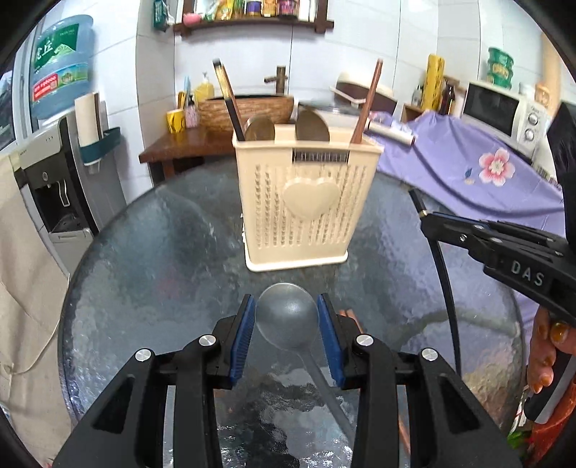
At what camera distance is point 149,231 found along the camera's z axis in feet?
1.037

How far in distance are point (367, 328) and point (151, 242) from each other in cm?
32.5

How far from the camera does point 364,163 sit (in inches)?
7.61

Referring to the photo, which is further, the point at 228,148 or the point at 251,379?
the point at 228,148

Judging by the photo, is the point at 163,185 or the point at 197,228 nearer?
the point at 197,228

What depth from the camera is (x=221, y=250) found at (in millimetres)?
295

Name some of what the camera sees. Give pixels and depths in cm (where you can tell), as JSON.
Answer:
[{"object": "cream holder", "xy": [302, 201], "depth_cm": 21.1}, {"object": "metal spoon", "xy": [288, 318], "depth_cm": 12.3}, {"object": "glass desk", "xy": [151, 273]}]

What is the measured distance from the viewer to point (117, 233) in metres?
0.306

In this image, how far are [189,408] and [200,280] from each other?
0.223m

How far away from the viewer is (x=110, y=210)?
68.1cm

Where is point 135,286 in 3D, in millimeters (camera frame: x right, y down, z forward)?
(-196, 58, 233)

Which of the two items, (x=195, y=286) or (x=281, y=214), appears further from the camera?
(x=195, y=286)

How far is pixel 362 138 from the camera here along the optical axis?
0.724 feet

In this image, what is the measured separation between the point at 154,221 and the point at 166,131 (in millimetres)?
773

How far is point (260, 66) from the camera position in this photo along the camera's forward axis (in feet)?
2.731

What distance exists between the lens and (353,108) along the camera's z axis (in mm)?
718

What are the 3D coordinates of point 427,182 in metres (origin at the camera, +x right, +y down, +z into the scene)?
(0.498, -0.212, 0.654)

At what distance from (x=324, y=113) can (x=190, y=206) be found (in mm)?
554
